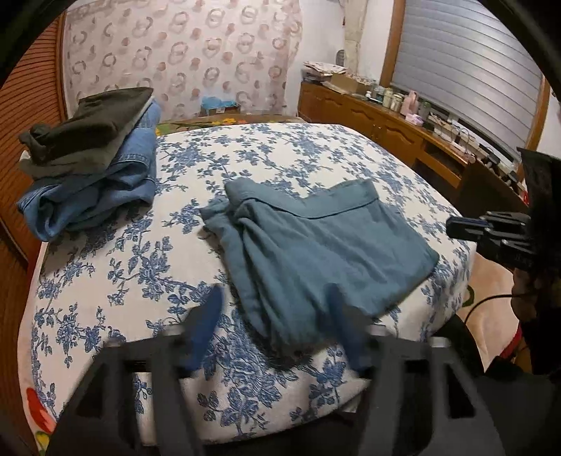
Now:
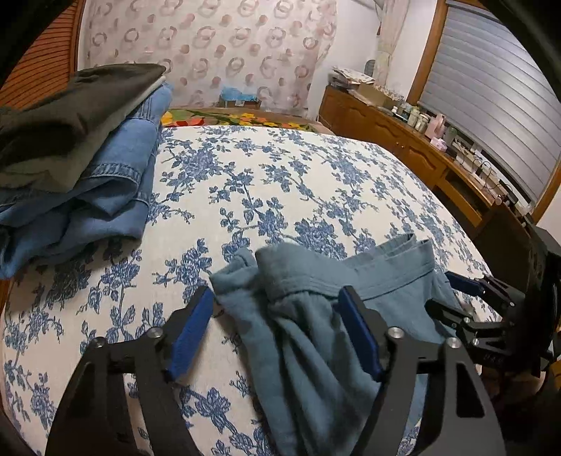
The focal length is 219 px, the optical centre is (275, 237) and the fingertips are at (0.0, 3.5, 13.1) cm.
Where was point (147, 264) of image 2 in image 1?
[157, 217]
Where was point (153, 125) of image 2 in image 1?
[152, 130]
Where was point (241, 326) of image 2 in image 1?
[219, 233]
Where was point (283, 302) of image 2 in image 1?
[240, 207]
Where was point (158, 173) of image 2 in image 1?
[158, 165]
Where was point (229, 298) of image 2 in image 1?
[211, 220]
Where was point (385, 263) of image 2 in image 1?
[329, 197]
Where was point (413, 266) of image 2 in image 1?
[355, 197]
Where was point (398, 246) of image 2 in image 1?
[341, 187]
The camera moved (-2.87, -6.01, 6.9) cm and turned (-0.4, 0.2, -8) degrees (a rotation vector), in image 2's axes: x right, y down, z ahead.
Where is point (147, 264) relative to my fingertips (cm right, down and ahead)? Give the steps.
Same point in image 1: (157, 217)
Lens distortion: too large to triangulate
Depth by eye ~ 14.0 cm
Right of the camera ~ -9.4 cm
Down from the camera ~ 2.0 cm
Offset = (right, down, depth) - fingertips = (-9.4, 2.0, 14.0) - (0.0, 3.5, 13.1) = (-9.4, -1.5, 0.9) cm
Between the fingers? no
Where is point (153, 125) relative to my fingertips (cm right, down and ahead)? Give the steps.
Same point in image 1: (152, 130)
Lens distortion: too large to triangulate
Depth by eye ~ 15.9 cm
Right of the camera ~ -11.2 cm
Down from the camera ~ -10.3 cm
Offset = (right, down, depth) - fingertips = (-11.2, -10.3, 15.9) - (0.0, 3.5, 13.1) = (-11.2, -13.8, 2.8) cm
Between the fingers? no
